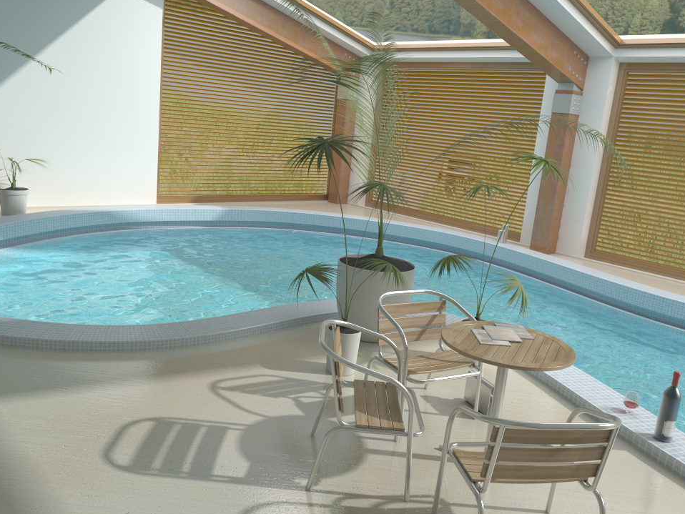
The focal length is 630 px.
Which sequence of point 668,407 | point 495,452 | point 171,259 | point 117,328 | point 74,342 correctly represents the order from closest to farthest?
point 495,452, point 668,407, point 74,342, point 117,328, point 171,259

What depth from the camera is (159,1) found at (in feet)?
34.1

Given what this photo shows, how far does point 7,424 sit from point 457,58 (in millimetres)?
9990

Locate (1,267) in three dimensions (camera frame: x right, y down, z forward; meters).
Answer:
(-3.95, 0.12, 7.32)

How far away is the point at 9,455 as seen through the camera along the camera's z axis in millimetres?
3154

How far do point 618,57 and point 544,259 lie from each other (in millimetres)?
3165

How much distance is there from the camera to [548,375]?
186 inches

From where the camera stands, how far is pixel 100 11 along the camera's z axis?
9800 mm

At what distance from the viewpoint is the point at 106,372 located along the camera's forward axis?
422 centimetres

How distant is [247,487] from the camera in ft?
10.1

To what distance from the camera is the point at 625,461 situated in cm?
371

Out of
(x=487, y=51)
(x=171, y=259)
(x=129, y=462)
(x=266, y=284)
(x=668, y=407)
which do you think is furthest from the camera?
(x=487, y=51)

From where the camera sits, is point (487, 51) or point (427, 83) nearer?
point (487, 51)

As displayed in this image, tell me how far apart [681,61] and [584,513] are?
781 centimetres

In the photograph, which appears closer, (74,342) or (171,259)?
(74,342)

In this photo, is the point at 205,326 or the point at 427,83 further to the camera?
the point at 427,83

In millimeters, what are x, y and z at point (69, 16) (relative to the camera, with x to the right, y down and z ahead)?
(-4096, -3617, 9520)

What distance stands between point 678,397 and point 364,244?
287 inches

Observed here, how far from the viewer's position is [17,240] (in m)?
8.48

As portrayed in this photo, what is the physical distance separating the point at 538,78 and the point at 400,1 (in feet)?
26.8

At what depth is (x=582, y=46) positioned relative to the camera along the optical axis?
9338 mm

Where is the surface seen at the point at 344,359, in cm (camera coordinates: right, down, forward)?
(1, 48, 296)

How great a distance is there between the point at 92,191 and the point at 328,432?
28.0ft
